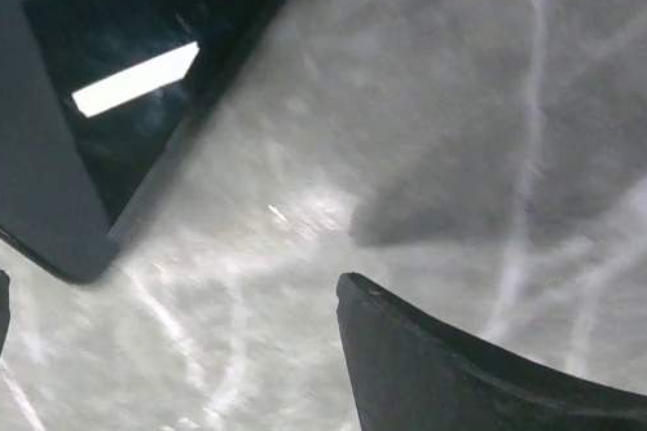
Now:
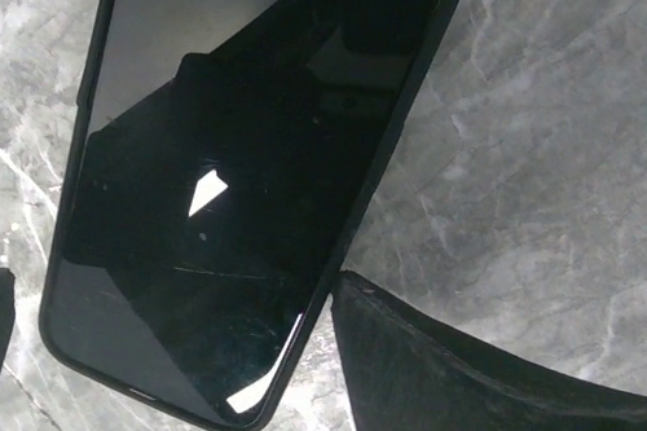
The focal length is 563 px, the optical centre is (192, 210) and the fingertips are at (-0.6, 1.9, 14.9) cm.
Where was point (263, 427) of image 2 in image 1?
[97, 278]
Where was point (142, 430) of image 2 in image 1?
[0, 258]
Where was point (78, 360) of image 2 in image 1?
out of view
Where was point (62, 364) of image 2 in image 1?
out of view
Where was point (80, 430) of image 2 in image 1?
out of view
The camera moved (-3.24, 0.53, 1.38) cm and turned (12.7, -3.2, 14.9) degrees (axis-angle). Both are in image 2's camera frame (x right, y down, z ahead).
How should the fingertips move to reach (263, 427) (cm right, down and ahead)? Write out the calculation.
In image 1: (97, 278)
Lens distortion: small
Corrected for the turn = (97, 278) rotated by (-12.7, 3.2, -14.9) degrees = (163, 428)
Disparity in x = 163 − 263 = -100 px
Pixels from centre = 163 − 192 = -29 px
Depth = (focal length × move right − pixels from centre × move ahead) ÷ disparity = (563 × (-3.24) − (-29) × 1.38) ÷ (-100) = (-1824.12 − (-40.02)) ÷ (-100) = -1784.1 ÷ (-100) = 17.8 cm
Right of the camera = (x − centre x) × depth ÷ focal length = (263 − 192) × 17.8 ÷ 563 = 2.2 cm
Down from the camera = (y − centre y) × depth ÷ focal length = (427 − 210) × 17.8 ÷ 563 = 6.9 cm
From the fingertips = (right, down, depth) − fingertips = (2.2, 6.9, 17.8) − (-0.6, 1.9, 14.9) = (2.8, 5.0, 2.9) cm
Between the fingers? no
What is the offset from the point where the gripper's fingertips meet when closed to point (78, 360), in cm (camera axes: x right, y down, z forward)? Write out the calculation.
In image 1: out of view, so can't triangulate
Depth by eye ≈ 18.0 cm
Right of the camera = (x − centre x) × depth ÷ focal length = (78 − 192) × 18.0 ÷ 563 = -3.6 cm
Down from the camera = (y − centre y) × depth ÷ focal length = (360 − 210) × 18.0 ÷ 563 = 4.8 cm
From the fingertips = (right, down, depth) − fingertips = (-3.6, 4.8, 18.0) − (-0.6, 1.9, 14.9) = (-3.0, 2.9, 3.1) cm
Between the fingers? no
